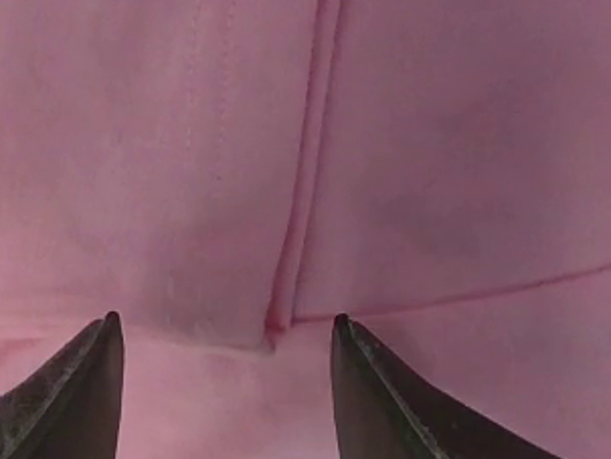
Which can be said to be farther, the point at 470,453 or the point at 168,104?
the point at 168,104

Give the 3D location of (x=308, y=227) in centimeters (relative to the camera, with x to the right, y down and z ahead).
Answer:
(0.0, 0.0, 15.5)

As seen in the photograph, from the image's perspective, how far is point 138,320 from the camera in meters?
0.168

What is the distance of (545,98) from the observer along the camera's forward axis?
0.138 meters

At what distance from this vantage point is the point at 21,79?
157 mm

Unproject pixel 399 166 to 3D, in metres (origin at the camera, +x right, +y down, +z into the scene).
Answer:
(0.017, -0.011, 0.147)

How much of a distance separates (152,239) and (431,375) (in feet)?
0.205

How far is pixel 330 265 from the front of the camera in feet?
0.513

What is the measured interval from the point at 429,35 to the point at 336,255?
45 millimetres

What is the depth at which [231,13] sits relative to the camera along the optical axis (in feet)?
0.473

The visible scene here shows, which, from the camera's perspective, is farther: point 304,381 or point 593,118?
point 304,381

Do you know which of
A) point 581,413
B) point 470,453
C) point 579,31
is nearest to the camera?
point 470,453

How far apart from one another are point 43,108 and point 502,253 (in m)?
0.095

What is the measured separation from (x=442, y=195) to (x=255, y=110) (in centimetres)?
3.8

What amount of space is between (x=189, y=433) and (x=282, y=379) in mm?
28

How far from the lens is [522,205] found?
145 mm

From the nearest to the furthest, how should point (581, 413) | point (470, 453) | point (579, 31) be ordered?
point (470, 453), point (579, 31), point (581, 413)

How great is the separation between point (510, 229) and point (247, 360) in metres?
0.060

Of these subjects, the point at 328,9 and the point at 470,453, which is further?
the point at 328,9

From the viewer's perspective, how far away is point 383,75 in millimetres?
142

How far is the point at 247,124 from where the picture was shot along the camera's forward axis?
149mm

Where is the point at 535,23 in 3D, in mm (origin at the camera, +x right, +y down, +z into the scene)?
(38, -34, 134)

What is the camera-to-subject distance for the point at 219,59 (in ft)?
0.482
